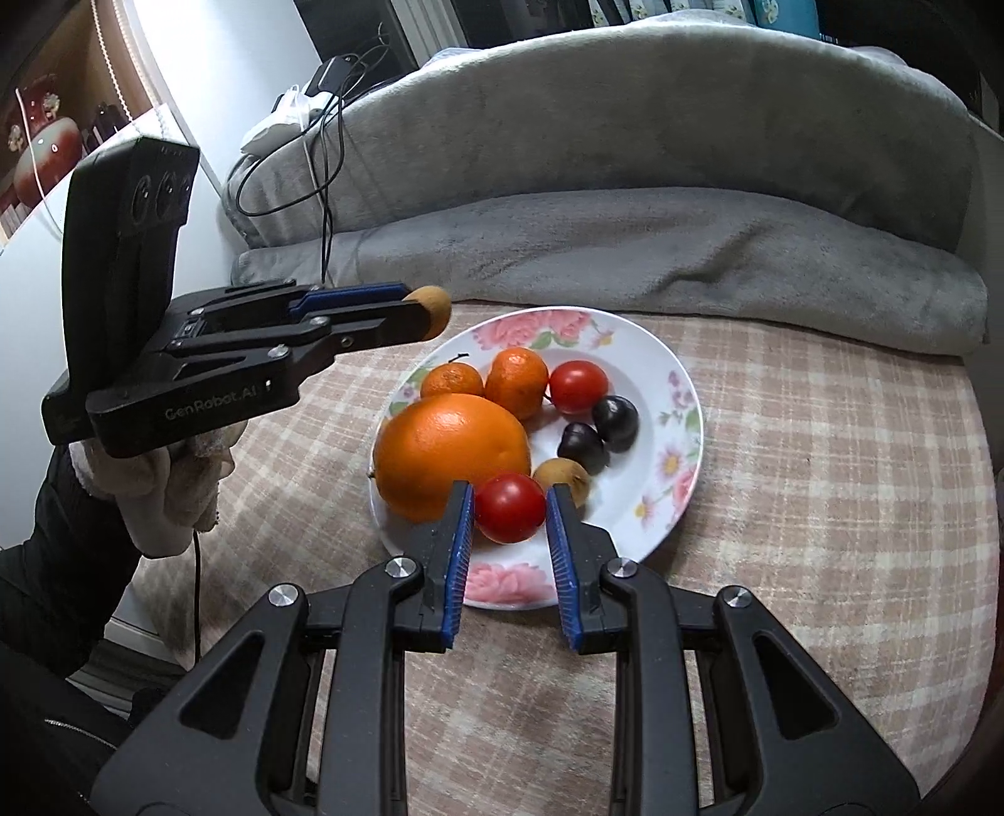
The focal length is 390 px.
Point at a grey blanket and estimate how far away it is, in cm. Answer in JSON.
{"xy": [684, 250], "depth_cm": 22.9}
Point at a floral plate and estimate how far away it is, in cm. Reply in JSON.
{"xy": [639, 497], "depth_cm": 16.4}
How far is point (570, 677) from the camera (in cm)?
13.7
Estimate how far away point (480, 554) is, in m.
0.17
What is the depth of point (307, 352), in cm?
12.0
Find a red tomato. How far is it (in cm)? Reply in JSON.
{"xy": [510, 508], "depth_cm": 11.8}
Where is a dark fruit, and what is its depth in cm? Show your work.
Position in the image: (615, 417)
Edges: (598, 433), (637, 410)
Size in pixels = √((637 − 598)² + (433 − 410)²) = 45 px
True size ≈ 2.3 cm
Depth = focal length × true size ÷ size in pixels = 390 × 2.3 ÷ 45 = 19.9 cm
